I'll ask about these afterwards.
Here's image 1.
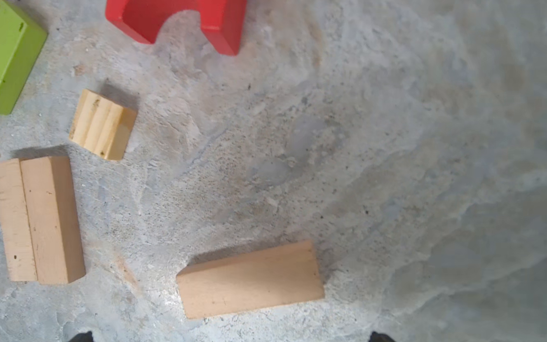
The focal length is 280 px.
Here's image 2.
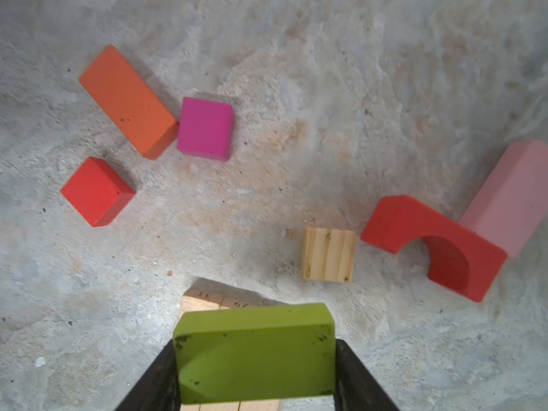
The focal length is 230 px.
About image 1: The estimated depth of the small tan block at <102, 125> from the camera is 145 mm.
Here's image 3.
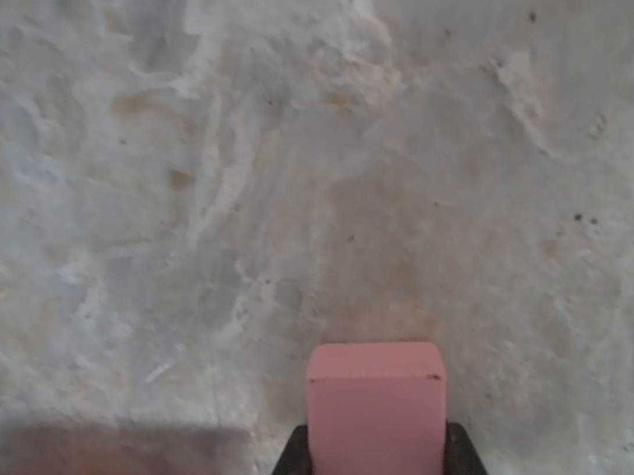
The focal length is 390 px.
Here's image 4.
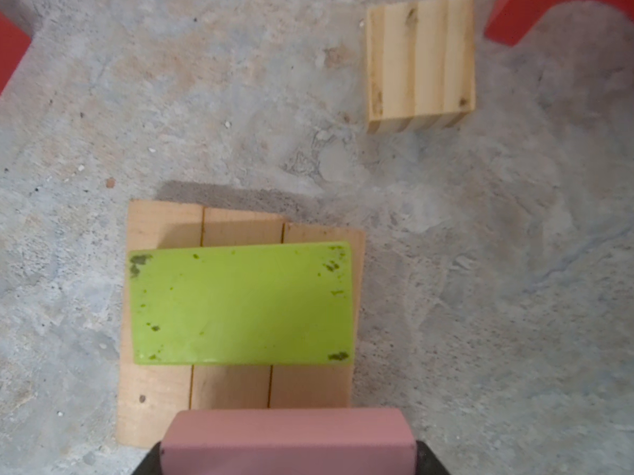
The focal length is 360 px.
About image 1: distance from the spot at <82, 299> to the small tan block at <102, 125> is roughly 112 mm
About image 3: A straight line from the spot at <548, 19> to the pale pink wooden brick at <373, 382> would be 83 mm long.
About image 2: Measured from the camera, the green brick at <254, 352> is 83 mm away.
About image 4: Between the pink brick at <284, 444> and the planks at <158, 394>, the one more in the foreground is the pink brick.
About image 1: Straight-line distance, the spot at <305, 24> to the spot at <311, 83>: 27 mm.
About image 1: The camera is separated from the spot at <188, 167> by 155 mm.
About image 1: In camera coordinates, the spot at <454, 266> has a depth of 142 mm.
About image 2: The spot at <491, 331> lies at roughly 157 mm from the camera.
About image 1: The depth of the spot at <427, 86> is 142 mm.
